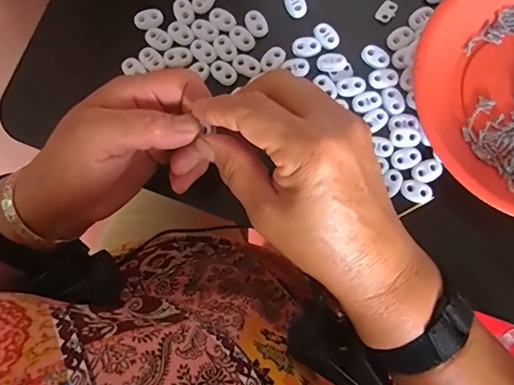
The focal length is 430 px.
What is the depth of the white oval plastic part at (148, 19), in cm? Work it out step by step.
Edge pixels: (133, 19), (163, 19)
Real size ~ 2.4 cm
Apparent size = 163 - 133 = 30 px
Distance from the camera = focal length * real size / apparent size = 430 * 2.4 / 30 = 34.4 cm
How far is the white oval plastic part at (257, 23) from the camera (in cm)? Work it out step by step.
Edge pixels: (248, 12), (265, 35)
Real size ~ 2.3 cm
Apparent size = sqrt((265 - 248)**2 + (35 - 12)**2) = 29 px
Distance from the camera = focal length * real size / apparent size = 430 * 2.3 / 29 = 34.1 cm
